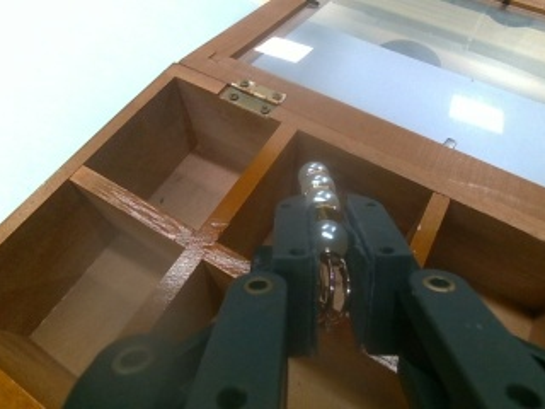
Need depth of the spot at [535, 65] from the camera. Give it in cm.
22 cm.

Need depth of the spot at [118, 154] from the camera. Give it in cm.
16 cm.

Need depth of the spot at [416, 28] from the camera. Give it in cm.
24 cm.

